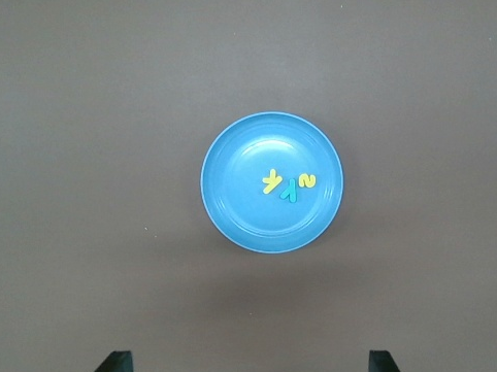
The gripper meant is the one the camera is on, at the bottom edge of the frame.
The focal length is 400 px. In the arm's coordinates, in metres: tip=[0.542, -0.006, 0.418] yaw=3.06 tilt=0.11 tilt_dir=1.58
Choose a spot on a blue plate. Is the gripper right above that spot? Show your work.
Blue plate: pixel (242, 189)
Spot straight below the gripper: (267, 195)
Gap right in the picture ~ -0.035 m
Gap up in the picture ~ 0.011 m
Picture right, in the arm's axes = (cos(yaw), sin(yaw)) = (cos(3.06), sin(3.06)) = (-0.997, 0.082)
Picture up, in the arm's axes = (-sin(yaw), cos(yaw)) = (-0.082, -0.997)
Move = gap right * picture right + gap up * picture up = -0.035 * (-0.997, 0.082) + 0.011 * (-0.082, -0.997) = (0.034, -0.014) m
Goal = tip + move = (0.542, -0.006) + (0.034, -0.014) = (0.576, -0.020) m
Distance to move = sqrt(0.034**2 + (-0.014)**2) = 0.037 m
Lined up (within 0.02 m)? 0.037 >= 0.02, so no
